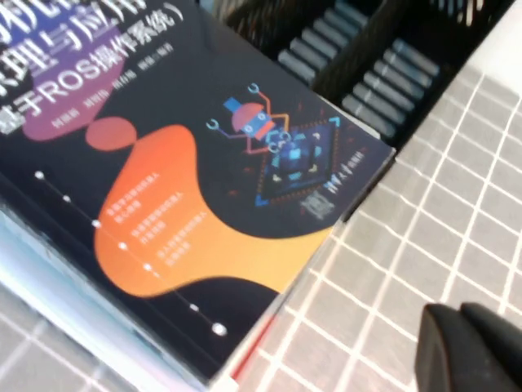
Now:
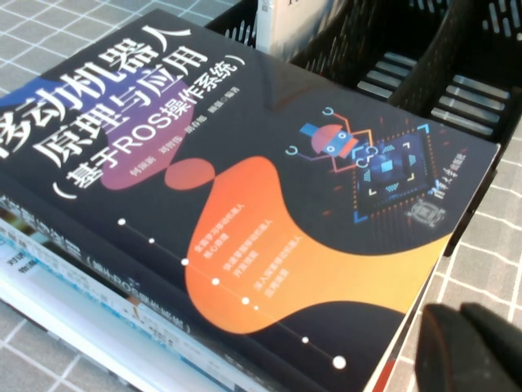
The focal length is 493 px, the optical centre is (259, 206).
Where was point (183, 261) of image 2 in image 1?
[94, 223]
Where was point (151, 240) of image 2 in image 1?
[65, 198]
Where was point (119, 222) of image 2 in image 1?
[36, 175]
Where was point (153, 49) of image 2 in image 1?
out of view
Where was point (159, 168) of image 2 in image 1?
[81, 123]
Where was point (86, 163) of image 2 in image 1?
[9, 107]
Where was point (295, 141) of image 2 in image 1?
[217, 115]
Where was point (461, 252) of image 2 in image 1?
[356, 217]
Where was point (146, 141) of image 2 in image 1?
[72, 91]
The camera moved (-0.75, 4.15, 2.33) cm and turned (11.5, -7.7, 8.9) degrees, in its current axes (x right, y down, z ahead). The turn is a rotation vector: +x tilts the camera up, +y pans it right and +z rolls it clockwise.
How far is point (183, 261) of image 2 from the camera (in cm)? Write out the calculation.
Match in image 1: (94, 223)
Lens distortion: small
Corrected for the turn = (94, 223) rotated by (-11.5, 7.7, -8.9) degrees = (173, 342)
Parallax in y = 342 - 261 = 81 px
Pixels from centre = 342 - 206 = 136 px
Depth = (focal length × move down - pixels from centre × move ahead) / parallax = (493 × 4.15 - 136 × 2.33) / 81 = (2045.95 - 316.88) / 81 = 1729.07 / 81 = 21.3 cm
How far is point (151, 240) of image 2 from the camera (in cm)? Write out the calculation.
Match in image 1: (65, 198)
Lens distortion: small
Corrected for the turn = (65, 198) rotated by (-11.5, 7.7, -8.9) degrees = (143, 321)
Parallax in y = 321 - 240 = 81 px
Pixels from centre = 321 - 206 = 115 px
Depth = (focal length × move down - pixels from centre × move ahead) / parallax = (493 × 4.15 - 115 × 2.33) / 81 = (2045.95 - 267.95) / 81 = 1778 / 81 = 22.0 cm
